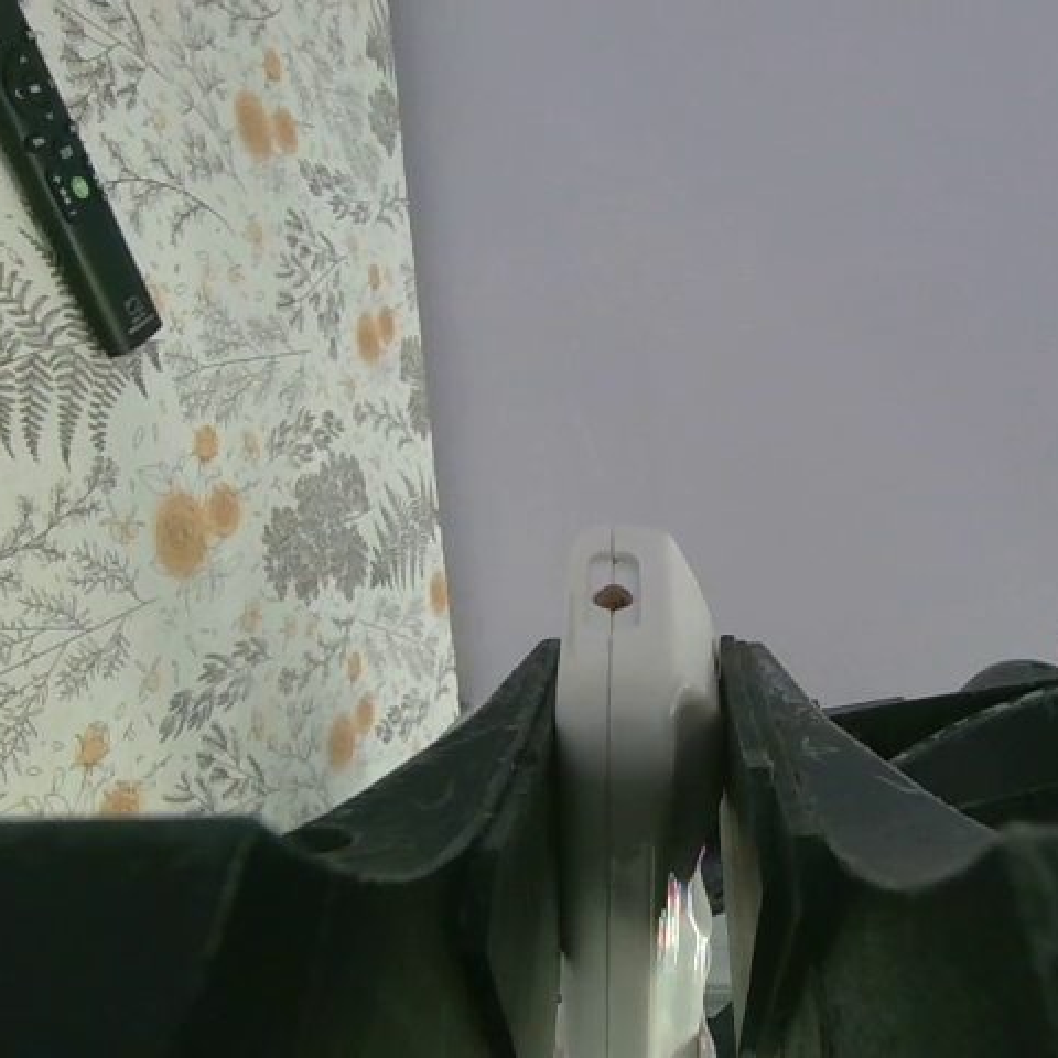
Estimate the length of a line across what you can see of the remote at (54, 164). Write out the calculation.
True span ≈ 2.9 cm
Endpoints: (19, 182), (82, 150)
Span in the image = √((82 − 19)² + (182 − 150)²) = 71 px
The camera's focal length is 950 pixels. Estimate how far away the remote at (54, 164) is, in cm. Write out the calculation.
Distance from the camera = focal length × true span ÷ span in the image = 950 × 2.9 ÷ 71 = 38.8 cm
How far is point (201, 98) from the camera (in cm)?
52.5
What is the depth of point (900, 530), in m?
0.85
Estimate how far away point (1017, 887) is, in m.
0.04
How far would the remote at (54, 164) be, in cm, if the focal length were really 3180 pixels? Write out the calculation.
Distance from the camera = focal length × true span ÷ span in the image = 3180 × 2.9 ÷ 71 = 129.9 cm
